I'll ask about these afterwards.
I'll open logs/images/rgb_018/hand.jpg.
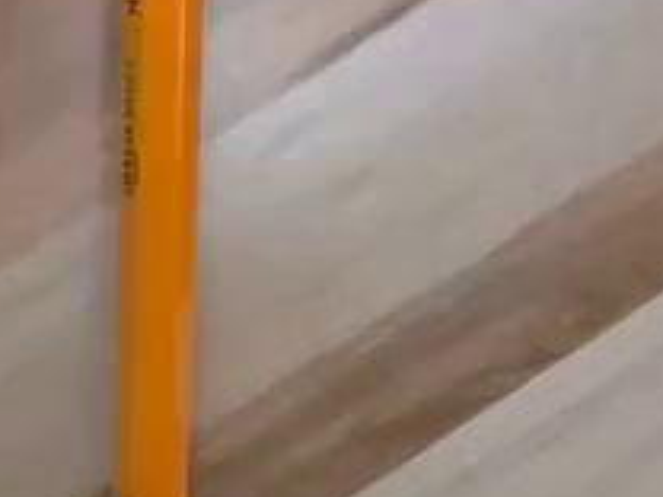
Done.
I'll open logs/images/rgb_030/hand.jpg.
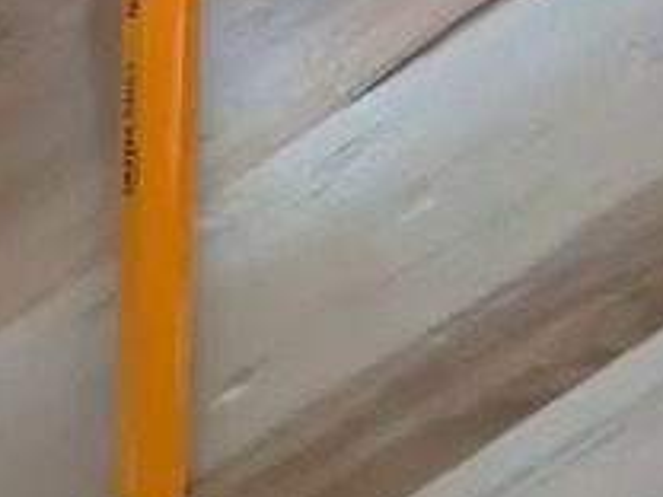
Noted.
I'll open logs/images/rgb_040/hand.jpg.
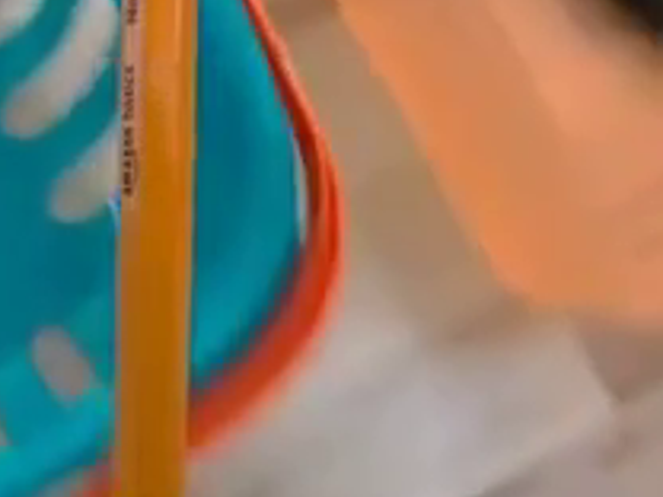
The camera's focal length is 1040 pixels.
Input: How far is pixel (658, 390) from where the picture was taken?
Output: 12.3 in
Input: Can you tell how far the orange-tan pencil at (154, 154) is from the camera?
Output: 4.1 in
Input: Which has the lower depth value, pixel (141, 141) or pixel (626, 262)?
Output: Pixel (141, 141)
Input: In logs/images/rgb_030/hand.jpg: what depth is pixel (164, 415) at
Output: 4.2 in
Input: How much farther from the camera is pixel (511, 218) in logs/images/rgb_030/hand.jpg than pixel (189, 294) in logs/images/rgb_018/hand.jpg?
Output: 0.9 in
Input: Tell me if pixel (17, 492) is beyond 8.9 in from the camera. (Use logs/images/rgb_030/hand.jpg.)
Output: No
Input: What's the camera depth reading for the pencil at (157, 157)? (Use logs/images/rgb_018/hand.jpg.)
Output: 4.0 in
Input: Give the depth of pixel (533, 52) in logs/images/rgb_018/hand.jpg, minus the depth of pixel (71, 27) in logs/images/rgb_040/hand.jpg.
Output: -5.4 in
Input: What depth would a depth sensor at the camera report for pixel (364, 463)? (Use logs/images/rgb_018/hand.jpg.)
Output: 4.8 in
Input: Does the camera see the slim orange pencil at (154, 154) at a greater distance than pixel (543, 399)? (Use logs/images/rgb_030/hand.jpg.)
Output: No
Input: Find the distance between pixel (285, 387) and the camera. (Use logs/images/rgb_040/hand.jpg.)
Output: 11.2 in
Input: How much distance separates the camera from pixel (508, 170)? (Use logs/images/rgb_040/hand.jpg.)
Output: 12.3 in
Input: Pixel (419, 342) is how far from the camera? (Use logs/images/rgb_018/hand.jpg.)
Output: 4.8 in
